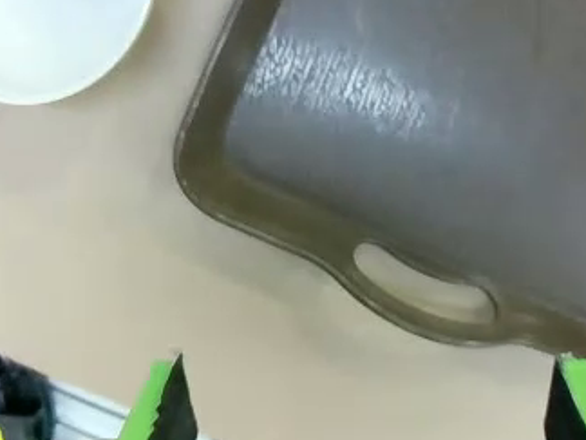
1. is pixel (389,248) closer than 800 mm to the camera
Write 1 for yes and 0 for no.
1
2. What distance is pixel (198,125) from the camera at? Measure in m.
0.298 m
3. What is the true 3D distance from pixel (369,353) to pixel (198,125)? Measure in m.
0.154 m
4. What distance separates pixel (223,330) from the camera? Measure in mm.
343 mm
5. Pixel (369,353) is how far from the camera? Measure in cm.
35.1 cm
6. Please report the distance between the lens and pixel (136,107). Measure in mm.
316 mm
